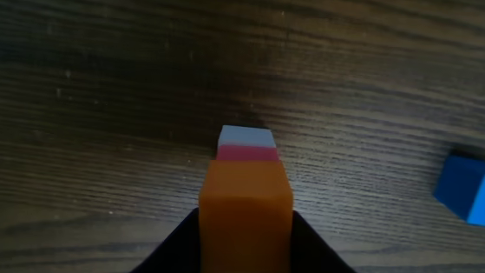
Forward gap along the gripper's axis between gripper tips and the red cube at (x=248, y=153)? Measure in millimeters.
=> 26 mm
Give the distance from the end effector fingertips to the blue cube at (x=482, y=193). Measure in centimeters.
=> 11.8 cm
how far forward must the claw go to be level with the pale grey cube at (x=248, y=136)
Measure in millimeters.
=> 49 mm
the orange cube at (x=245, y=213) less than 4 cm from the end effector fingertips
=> yes
